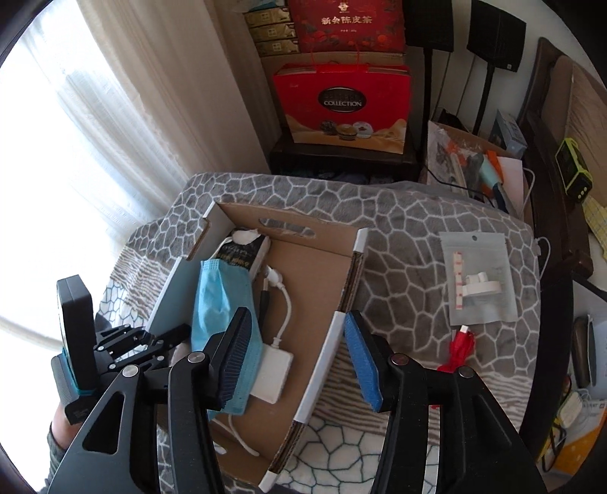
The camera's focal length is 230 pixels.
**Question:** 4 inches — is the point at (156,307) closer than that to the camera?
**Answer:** no

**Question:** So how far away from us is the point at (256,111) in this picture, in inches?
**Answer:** roughly 23.7 inches

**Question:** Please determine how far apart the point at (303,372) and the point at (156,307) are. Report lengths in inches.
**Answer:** roughly 6.6 inches

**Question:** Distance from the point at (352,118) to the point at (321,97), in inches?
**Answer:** roughly 3.8 inches

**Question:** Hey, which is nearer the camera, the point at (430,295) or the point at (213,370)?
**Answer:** the point at (213,370)

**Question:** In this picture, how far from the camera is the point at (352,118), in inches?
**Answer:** roughly 20.1 inches

